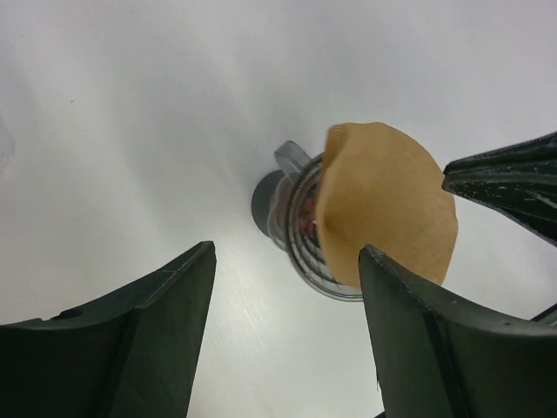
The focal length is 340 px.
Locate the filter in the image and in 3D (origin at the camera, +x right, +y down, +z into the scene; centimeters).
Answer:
(387, 205), at (7.1, -0.3, 23.0)

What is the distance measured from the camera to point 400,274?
4.16 inches

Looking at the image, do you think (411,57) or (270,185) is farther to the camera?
(411,57)

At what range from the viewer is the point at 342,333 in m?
0.45

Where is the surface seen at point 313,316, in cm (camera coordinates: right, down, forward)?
(4.0, 13.9, 44.2)

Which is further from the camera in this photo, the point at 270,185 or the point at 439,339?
the point at 270,185

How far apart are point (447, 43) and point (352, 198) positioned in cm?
37.1

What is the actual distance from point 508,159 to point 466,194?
25 mm

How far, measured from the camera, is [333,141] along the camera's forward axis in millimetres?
198

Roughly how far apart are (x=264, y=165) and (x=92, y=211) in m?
0.20

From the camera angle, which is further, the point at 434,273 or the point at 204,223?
the point at 204,223

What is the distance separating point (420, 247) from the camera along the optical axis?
8.82 inches

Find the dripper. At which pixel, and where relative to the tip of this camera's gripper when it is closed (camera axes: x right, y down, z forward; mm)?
(300, 231), offset (11, -5, 74)

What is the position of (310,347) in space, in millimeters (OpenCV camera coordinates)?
(36, 181, 444)

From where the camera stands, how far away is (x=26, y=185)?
1.184 feet

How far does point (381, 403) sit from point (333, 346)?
11.8 centimetres

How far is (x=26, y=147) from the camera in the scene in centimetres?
35.9

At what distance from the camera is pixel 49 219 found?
14.46 inches

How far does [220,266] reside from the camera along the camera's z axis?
1.352 feet
